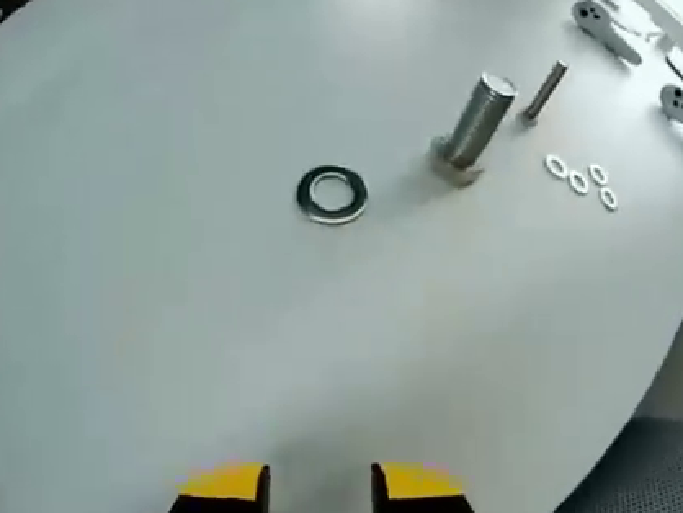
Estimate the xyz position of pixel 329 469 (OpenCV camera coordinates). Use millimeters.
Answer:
(-4, 92, 130)

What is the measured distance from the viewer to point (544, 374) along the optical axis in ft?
0.504

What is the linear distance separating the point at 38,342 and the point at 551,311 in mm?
293

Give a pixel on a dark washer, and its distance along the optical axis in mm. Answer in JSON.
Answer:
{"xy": [332, 193], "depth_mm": 182}

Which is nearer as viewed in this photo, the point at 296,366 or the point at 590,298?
the point at 296,366

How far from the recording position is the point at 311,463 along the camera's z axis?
0.429 feet

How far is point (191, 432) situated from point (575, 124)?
13.88 inches

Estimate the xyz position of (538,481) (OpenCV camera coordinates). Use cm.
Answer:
(10.8, 11.1, 13.2)

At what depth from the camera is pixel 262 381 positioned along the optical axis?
143mm

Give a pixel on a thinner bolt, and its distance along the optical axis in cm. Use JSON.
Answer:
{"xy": [543, 90], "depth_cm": 19.3}

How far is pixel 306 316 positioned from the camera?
0.510 ft

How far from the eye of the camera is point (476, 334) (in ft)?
0.521

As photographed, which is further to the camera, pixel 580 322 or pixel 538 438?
pixel 580 322

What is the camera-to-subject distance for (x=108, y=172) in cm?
18.1

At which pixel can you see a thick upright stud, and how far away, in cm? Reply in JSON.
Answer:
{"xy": [477, 123], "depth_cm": 15.0}

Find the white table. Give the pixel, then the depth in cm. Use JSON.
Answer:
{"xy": [129, 273], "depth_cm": 15.7}

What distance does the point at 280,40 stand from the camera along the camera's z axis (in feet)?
0.780

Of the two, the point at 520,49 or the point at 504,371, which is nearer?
the point at 504,371

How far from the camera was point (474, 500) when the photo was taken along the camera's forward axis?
0.128m

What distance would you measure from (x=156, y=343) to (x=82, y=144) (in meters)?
0.166

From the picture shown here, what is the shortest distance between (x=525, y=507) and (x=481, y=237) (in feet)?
0.485
